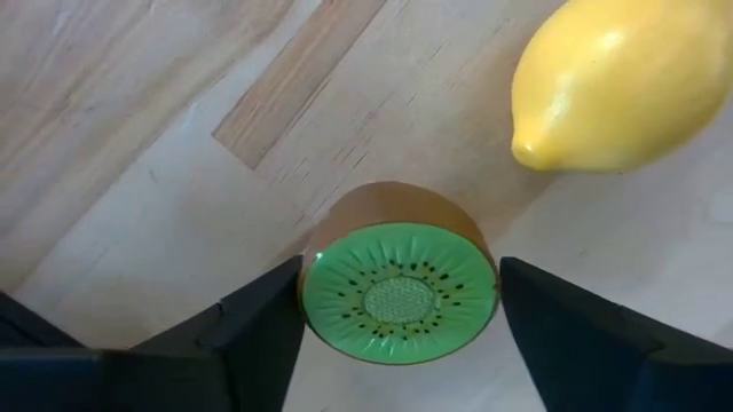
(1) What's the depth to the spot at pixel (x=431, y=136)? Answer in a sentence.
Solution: Along the camera's viewing axis, the spot at pixel (x=431, y=136) is 0.125 m out.
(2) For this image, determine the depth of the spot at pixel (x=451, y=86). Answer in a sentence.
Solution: Along the camera's viewing axis, the spot at pixel (x=451, y=86) is 0.122 m out.
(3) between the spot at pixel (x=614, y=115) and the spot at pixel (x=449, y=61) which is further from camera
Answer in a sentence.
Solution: Between the spot at pixel (x=614, y=115) and the spot at pixel (x=449, y=61), the object deeper in the scene is the spot at pixel (x=449, y=61).
